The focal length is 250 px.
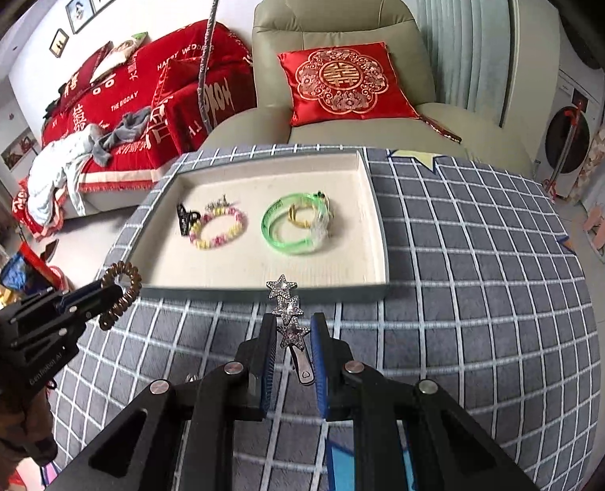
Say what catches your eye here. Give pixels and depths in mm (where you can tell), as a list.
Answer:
- silver star hair clip (286,303): 132 mm
- grey tray (258,289): 201 mm
- gold ring (294,220)
- grey checked cloth (477,267): 221 mm

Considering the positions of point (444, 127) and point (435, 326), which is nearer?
point (435, 326)

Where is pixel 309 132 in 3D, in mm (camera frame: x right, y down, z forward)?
(23, -334, 666)

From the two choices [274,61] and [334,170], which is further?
[274,61]

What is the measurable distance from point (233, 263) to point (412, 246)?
0.644 feet

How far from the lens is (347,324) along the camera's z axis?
0.206m

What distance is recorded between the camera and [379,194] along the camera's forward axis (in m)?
0.306

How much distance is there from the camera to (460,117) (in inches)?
23.83

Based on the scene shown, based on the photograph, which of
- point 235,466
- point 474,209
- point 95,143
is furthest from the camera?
point 95,143

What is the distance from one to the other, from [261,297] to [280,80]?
939 mm

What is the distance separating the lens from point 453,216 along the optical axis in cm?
27.0

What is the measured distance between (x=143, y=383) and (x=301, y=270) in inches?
8.20

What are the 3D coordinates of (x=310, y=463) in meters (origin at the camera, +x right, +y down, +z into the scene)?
(0.009, 0.168, 0.133)

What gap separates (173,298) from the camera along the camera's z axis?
0.235 meters

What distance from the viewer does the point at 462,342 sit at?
0.177 meters

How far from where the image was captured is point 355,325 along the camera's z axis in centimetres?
20.5

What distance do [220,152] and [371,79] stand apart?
0.581m

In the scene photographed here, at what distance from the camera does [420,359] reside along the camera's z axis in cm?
17.6
